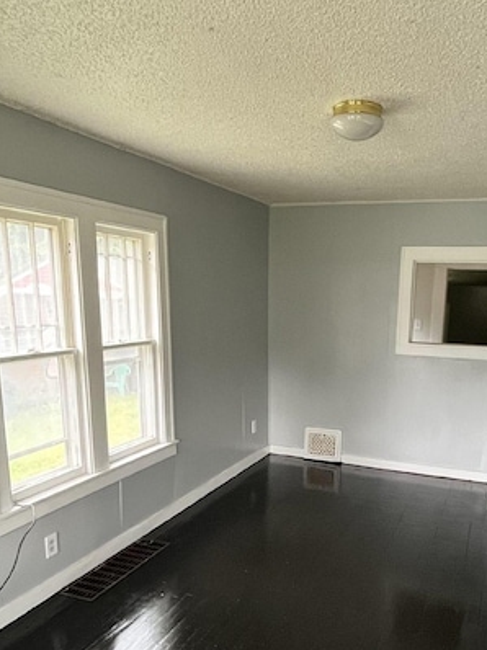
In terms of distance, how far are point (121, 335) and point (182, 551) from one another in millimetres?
1399

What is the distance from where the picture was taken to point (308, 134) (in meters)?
3.08

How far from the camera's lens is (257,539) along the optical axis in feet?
11.8

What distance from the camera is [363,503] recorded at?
421cm

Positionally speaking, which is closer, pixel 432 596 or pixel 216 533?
pixel 432 596

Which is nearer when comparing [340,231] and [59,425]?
[59,425]

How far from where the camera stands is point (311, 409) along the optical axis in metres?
5.41

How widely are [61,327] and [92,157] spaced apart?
0.92m

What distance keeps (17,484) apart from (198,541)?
4.11 ft

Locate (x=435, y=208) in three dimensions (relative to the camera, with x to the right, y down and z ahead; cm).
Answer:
(162, -93, 484)

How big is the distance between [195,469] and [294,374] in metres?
1.55

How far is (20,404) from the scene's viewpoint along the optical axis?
2969 millimetres

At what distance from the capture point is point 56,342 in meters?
3.18

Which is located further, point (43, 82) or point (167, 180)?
point (167, 180)

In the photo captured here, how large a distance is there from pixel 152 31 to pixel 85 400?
1.94 meters

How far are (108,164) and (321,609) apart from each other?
105 inches

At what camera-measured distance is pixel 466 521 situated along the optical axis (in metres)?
3.81

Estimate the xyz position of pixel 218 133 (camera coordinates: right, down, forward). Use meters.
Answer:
(-0.10, -0.93, 3.16)

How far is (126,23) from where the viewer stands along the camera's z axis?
1951 millimetres

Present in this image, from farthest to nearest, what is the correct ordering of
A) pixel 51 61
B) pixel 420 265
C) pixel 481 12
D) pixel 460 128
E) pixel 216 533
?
pixel 420 265 → pixel 216 533 → pixel 460 128 → pixel 51 61 → pixel 481 12

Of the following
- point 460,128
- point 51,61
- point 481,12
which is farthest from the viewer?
point 460,128

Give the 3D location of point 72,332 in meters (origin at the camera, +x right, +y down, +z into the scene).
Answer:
(-0.89, 0.08, 3.24)

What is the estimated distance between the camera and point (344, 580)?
304 centimetres
